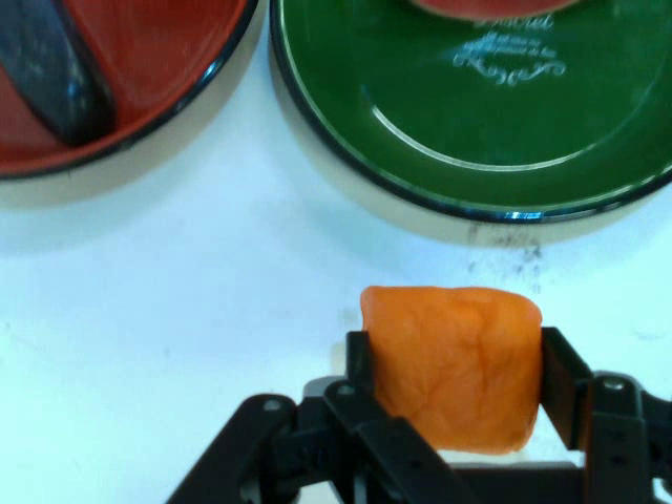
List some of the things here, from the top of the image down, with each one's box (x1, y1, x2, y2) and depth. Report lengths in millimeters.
1. green plate: [271, 0, 672, 222], 307 mm
2. red round object: [0, 0, 257, 177], 334 mm
3. dark purple eggplant: [0, 0, 116, 146], 295 mm

